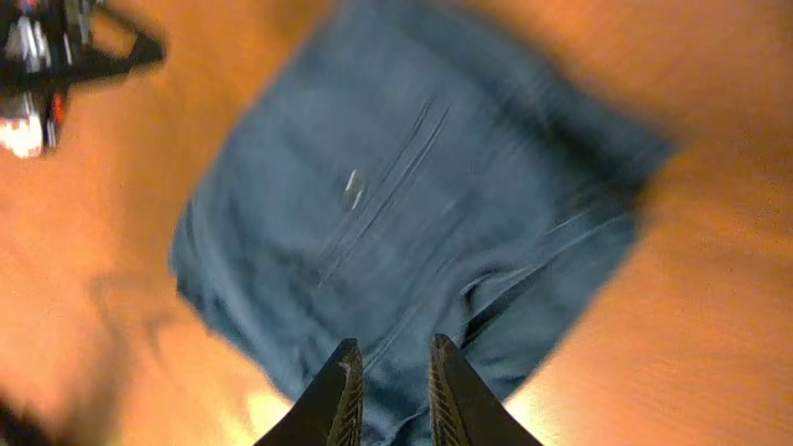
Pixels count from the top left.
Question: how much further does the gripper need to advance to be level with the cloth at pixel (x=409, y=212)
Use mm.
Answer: 166 mm.

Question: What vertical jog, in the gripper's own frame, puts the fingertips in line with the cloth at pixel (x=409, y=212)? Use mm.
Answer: 31 mm down.

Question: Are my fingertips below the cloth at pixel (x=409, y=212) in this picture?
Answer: Yes.

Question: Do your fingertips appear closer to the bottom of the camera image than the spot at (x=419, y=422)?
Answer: No.

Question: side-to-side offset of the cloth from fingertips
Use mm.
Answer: 10 mm right.

